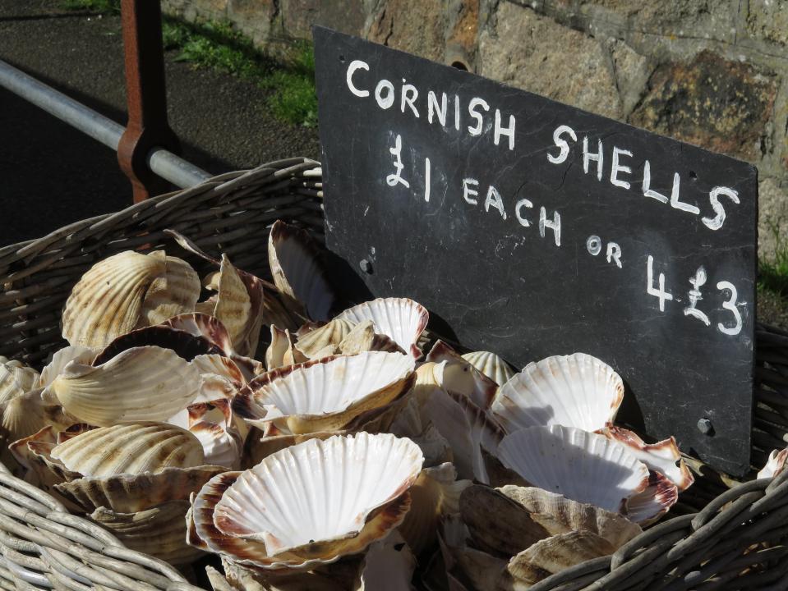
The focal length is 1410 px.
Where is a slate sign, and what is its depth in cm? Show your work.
Location: (547, 235)
Endpoints: (317, 87), (751, 359)
Apparent span = sqrt((751 - 317)^2 + (359 - 87)^2) = 512 px
Physical span: about 34.5 cm
Distance = focal length * physical span / apparent span = 1410 * 34.5 / 512 = 95.0 cm
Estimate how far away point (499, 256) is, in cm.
99.2
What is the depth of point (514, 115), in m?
0.94
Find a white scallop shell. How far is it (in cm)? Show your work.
Location: (285, 559)
Endpoints: (188, 529), (389, 533)
Apparent span = sqrt((389 - 188)^2 + (533 - 529)^2) = 201 px
Physical span: about 10.8 cm
Distance = focal length * physical span / apparent span = 1410 * 10.8 / 201 = 75.8 cm
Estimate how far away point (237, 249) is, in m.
1.16
